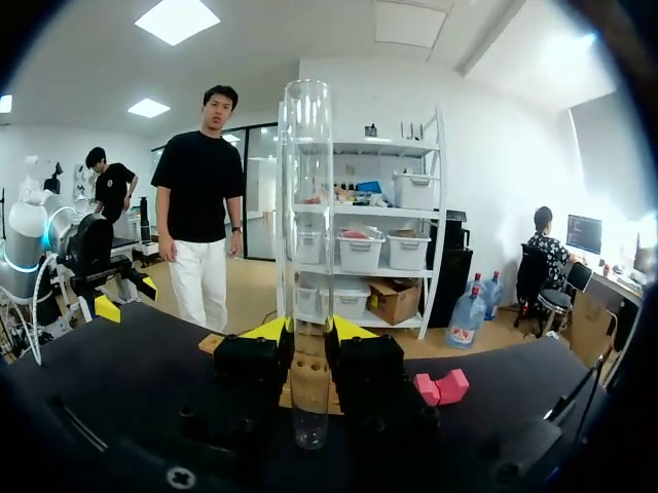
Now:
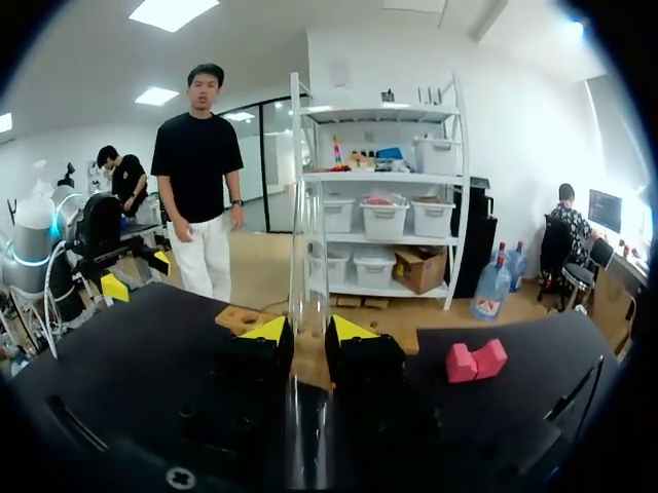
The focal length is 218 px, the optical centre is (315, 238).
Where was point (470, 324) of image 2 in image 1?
[445, 352]
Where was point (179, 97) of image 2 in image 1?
[170, 112]
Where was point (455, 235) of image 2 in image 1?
[430, 268]
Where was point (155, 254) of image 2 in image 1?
[144, 279]
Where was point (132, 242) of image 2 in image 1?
[121, 265]
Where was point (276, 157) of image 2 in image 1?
[258, 183]
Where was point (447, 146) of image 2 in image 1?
[425, 181]
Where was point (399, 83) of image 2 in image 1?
[383, 117]
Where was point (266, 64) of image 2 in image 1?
[257, 88]
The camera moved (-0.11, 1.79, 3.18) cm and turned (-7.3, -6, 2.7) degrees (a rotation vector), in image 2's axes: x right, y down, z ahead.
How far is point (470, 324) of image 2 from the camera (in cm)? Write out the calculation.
In image 1: (445, 352)
Lens distortion: too large to triangulate
Depth: about 118.1 cm
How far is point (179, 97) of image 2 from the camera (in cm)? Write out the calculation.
In image 1: (170, 112)
Lens distortion: too large to triangulate
Depth: about 275.9 cm
